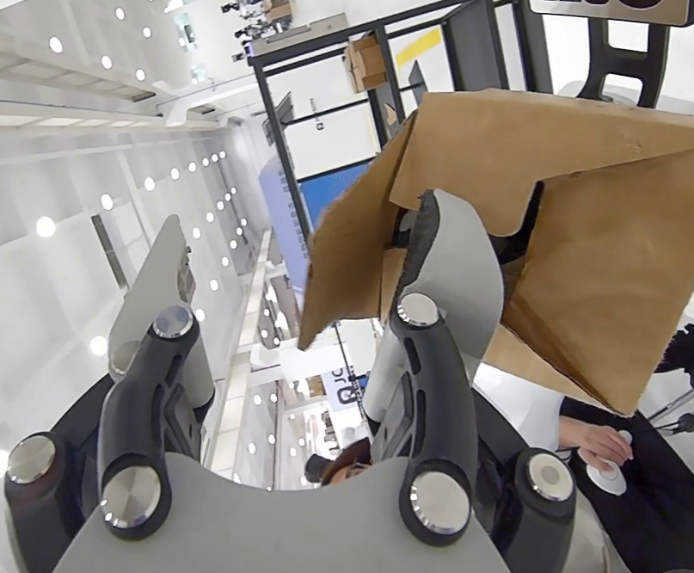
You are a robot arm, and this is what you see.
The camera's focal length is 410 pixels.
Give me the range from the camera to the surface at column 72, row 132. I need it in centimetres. about 420.8 cm
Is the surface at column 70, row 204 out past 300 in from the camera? nope
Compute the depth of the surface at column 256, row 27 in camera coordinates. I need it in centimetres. about 467.9 cm
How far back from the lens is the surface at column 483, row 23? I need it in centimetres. about 118.2 cm
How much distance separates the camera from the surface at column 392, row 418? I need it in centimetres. about 9.8 cm
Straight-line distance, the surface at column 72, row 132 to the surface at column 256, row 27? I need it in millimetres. about 2574 mm
